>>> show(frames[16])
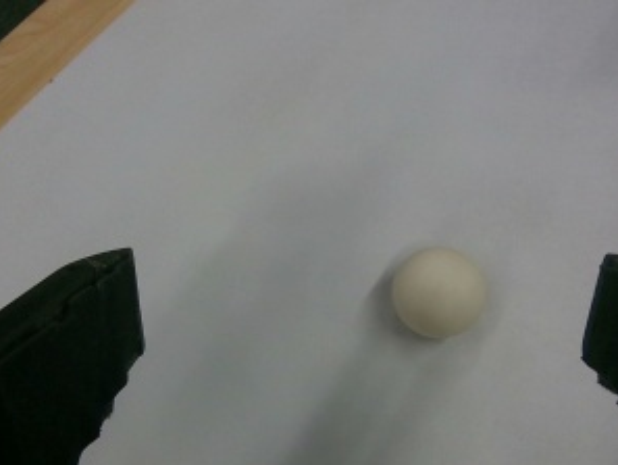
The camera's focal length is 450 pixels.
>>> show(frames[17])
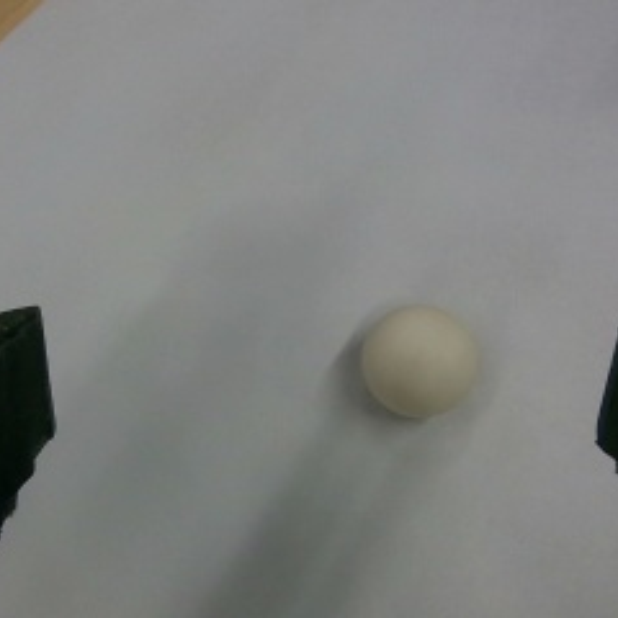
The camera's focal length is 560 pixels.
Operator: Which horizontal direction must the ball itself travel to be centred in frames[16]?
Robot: left
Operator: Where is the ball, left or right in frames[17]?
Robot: right
